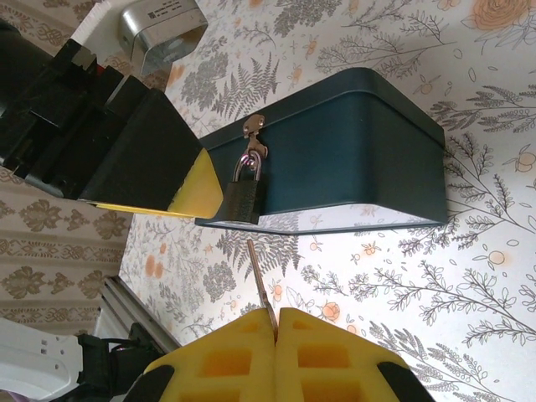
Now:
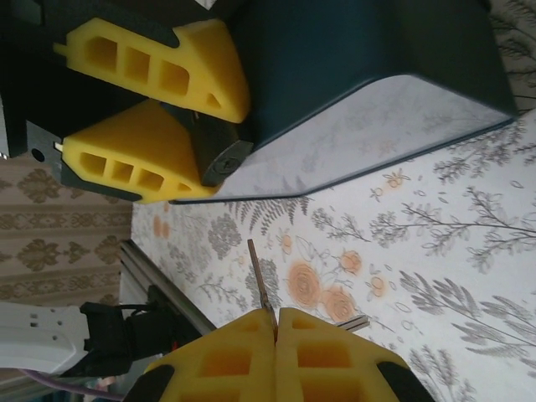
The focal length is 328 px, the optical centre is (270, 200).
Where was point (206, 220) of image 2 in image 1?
[203, 265]
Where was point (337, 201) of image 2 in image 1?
[323, 261]
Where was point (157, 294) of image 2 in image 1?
[139, 332]
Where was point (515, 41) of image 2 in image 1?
[453, 165]
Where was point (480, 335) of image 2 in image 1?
[426, 374]
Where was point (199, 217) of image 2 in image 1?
[196, 262]
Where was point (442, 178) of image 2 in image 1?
[404, 252]
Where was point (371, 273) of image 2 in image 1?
[347, 321]
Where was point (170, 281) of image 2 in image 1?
[156, 320]
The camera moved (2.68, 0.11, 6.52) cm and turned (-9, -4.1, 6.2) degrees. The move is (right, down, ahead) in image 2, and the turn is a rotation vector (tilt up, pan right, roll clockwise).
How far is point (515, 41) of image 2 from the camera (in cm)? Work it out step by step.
In image 1: (453, 165)
Lens distortion: small
Corrected for the turn = (453, 165) rotated by (9, 4.1, -6.2) degrees = (484, 86)
Parallax in y = 86 - 41 = 45 px
Pixels from centre = 86 - 200 = -114 px
Depth = (focal length × move down - pixels from centre × move ahead) / parallax = (328 × 0.11 - (-114) × 6.52) / 45 = (36.08 - (-743.28)) / 45 = 779.36 / 45 = 17.3 cm
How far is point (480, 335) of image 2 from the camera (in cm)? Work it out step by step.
In image 1: (426, 374)
Lens distortion: small
Corrected for the turn = (426, 374) rotated by (9, 4.1, -6.2) degrees = (460, 300)
Parallax in y = 300 - 335 = -35 px
Pixels from centre = 300 - 200 = 100 px
Depth = (focal length × move down - pixels from centre × move ahead) / parallax = (328 × 0.11 - 100 × 6.52) / (-35) = (36.08 - 652) / (-35) = -615.92 / (-35) = 17.6 cm
